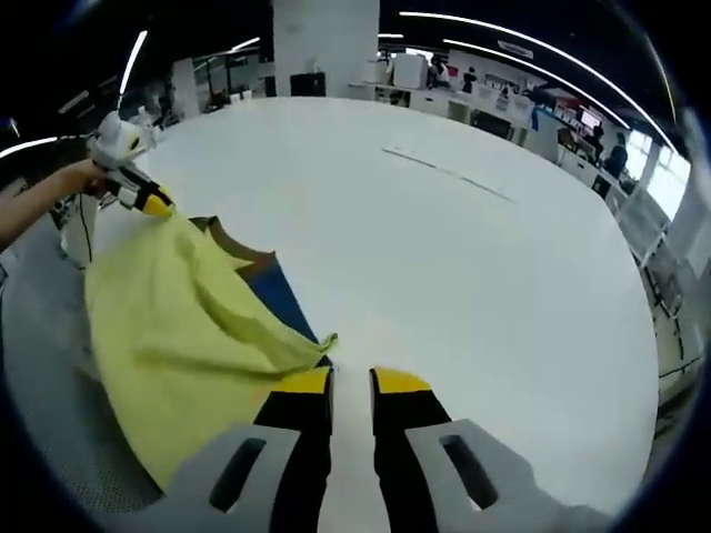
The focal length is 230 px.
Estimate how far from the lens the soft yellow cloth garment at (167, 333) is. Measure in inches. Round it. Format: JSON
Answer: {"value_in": 6}
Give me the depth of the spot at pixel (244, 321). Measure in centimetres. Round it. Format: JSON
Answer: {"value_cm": 17}
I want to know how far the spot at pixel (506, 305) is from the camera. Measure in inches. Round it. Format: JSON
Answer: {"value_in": 8}
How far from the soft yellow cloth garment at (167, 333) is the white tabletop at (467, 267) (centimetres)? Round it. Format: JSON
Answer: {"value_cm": 31}
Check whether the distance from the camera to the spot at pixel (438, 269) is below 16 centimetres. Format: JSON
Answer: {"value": false}
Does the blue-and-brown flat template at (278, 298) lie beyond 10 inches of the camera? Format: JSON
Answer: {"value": false}
